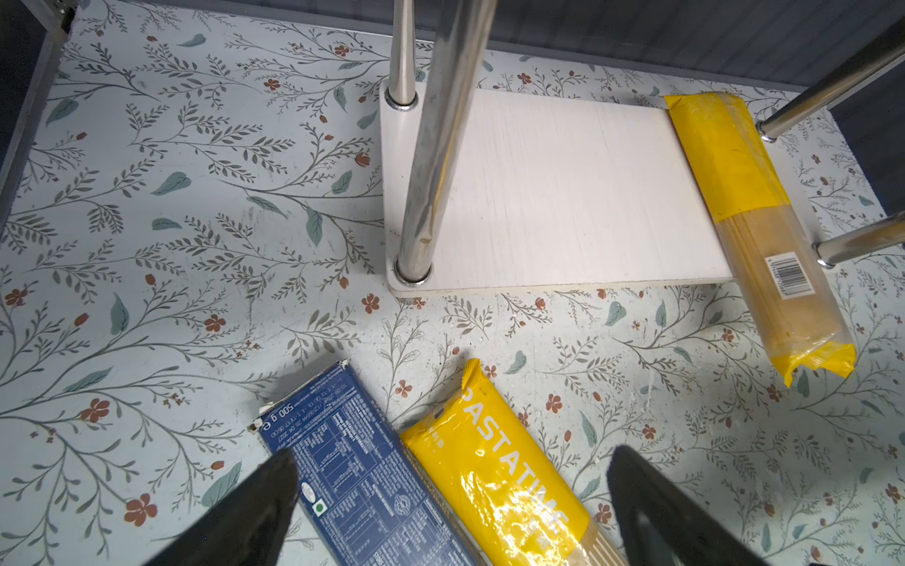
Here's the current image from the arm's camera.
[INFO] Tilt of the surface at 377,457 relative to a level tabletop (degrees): 1 degree
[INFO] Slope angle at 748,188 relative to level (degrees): 16 degrees
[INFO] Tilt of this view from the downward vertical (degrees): 22 degrees
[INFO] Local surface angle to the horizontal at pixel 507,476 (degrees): 10 degrees
